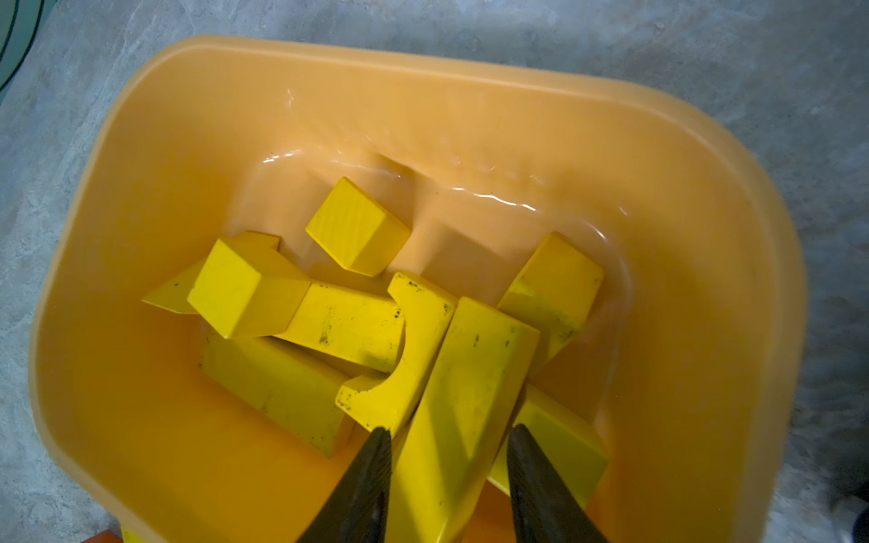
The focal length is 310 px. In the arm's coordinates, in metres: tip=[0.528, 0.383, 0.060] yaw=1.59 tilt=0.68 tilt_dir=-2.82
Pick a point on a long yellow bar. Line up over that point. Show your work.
Long yellow bar: pixel (465, 399)
Going straight down, the gripper lands at: (448, 432)
Error right in the picture ~ 0.006 m
Error up in the picture ~ 0.010 m
Picture right, in the arm's axes = (cos(yaw), sin(yaw)) = (cos(1.59), sin(1.59)) = (-0.019, 1.000)
Picture up, in the arm's axes = (-sin(yaw), cos(yaw)) = (-1.000, -0.019)
Move = error right * picture right + error up * picture up = 0.006 * (-0.019, 1.000) + 0.010 * (-1.000, -0.019) = (-0.010, 0.006) m
Target = tip + move = (0.528, 0.383) + (-0.010, 0.006) = (0.518, 0.389) m
Distance to move = sqrt((-0.010)**2 + 0.006**2) = 0.012 m
Lined up before the move (within 0.02 m)? 0.012 < 0.02, so yes
